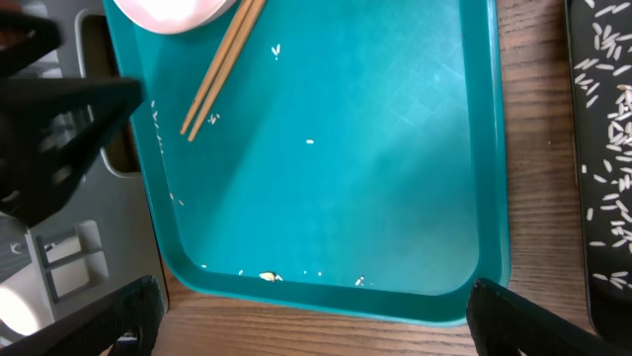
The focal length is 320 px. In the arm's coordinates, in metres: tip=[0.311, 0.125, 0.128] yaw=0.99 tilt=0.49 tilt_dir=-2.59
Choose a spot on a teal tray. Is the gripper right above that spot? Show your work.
Teal tray: at (373, 203)
Going straight down, the gripper lands at: (401, 189)
Offset right in the image ~ -0.018 m
Offset up in the image ~ -0.012 m
Image right, in the arm's axes = (cos(yaw), sin(yaw)) = (cos(0.99), sin(0.99)) = (0.549, 0.836)
Image up, in the arm's axes = (-sin(yaw), cos(yaw)) = (-0.836, 0.549)
Move = offset right * image right + offset up * image up = -0.018 * (0.549, 0.836) + (-0.012) * (-0.836, 0.549) = (0.000, -0.022) m
Goal = tip + move = (0.311, 0.125) + (0.000, -0.022) = (0.311, 0.103) m
Length of the move = sqrt(0.000**2 + (-0.022)**2) = 0.022 m
Lined up (within 0.02 m)? 0.022 >= 0.02, so no
